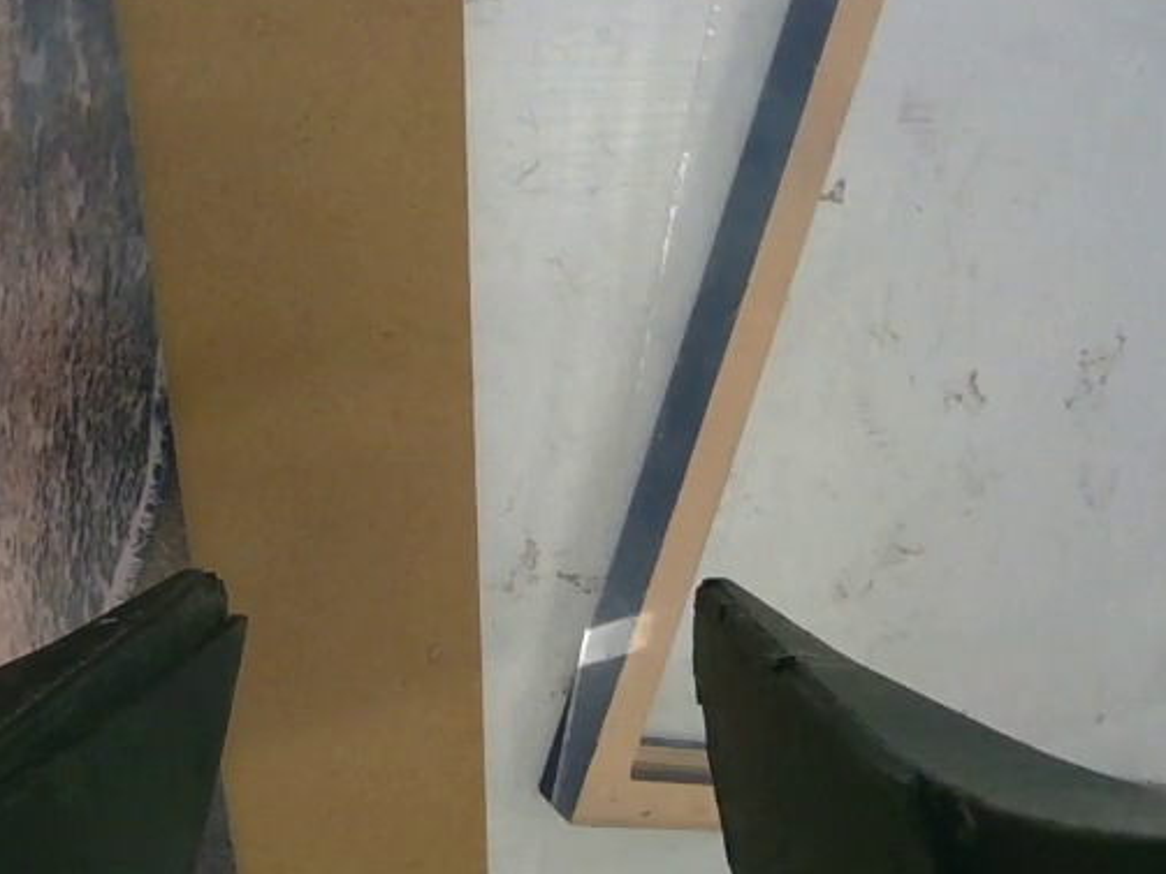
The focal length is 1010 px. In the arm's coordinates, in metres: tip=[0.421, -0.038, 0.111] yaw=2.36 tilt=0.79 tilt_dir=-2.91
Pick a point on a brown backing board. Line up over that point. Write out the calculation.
Brown backing board: at (290, 15)
Spot straight below the gripper: (279, 464)
Gap right in the picture ≈ 0.007 m
Gap up in the picture ≈ 0.097 m
Picture right, in the arm's axes = (cos(yaw), sin(yaw)) = (cos(2.36), sin(2.36)) = (-0.710, 0.704)
Picture up, in the arm's axes = (-sin(yaw), cos(yaw)) = (-0.704, -0.710)
Move = gap right × picture right + gap up × picture up = 0.007 × (-0.710, 0.704) + 0.097 × (-0.704, -0.710) = (-0.073, -0.064) m
Target = tip + move = (0.421, -0.038) + (-0.073, -0.064) = (0.348, -0.102) m
Length of the move = √((-0.073)² + (-0.064)²) = 0.097 m
Lined up before the move (within 0.02 m)? 0.097 ≥ 0.02, so no
